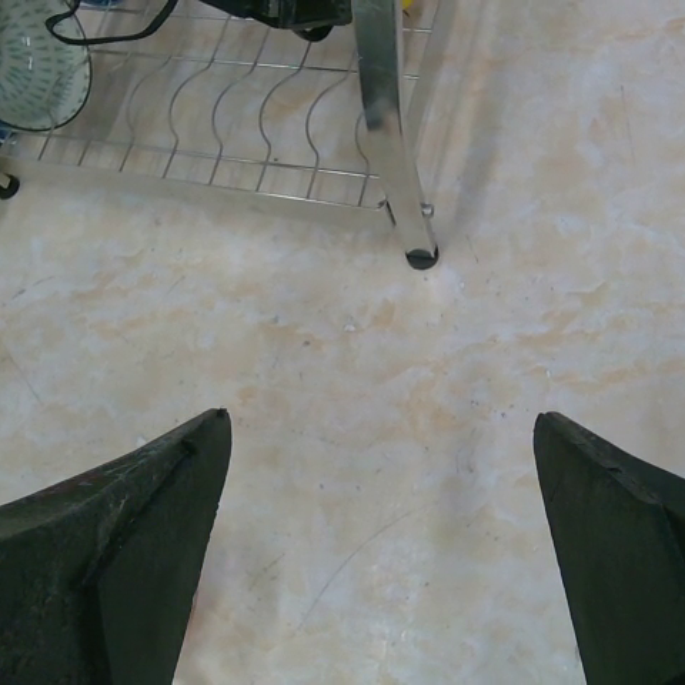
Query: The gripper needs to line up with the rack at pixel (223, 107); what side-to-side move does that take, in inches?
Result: 6 in to the left
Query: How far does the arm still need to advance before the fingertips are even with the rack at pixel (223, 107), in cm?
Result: 38 cm
